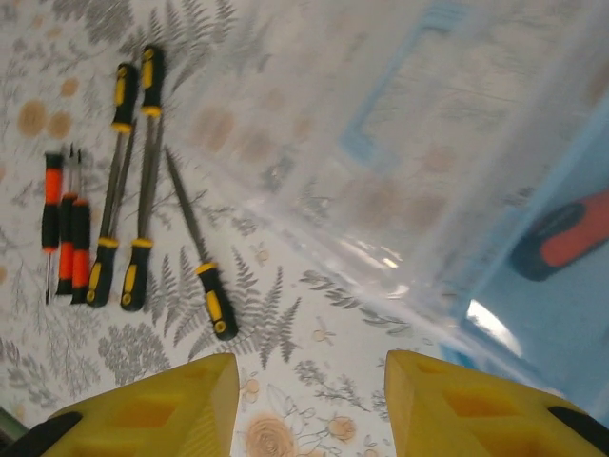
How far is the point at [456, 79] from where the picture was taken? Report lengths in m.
approx. 0.257 meters
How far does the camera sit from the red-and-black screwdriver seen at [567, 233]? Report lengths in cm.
approx. 22.9 centimeters
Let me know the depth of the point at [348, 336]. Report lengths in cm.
approx. 26.5 centimeters
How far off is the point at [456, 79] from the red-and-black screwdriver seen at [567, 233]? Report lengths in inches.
approx. 4.9 inches
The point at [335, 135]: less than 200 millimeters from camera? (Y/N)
N
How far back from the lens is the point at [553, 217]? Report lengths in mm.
approx. 233 millimeters
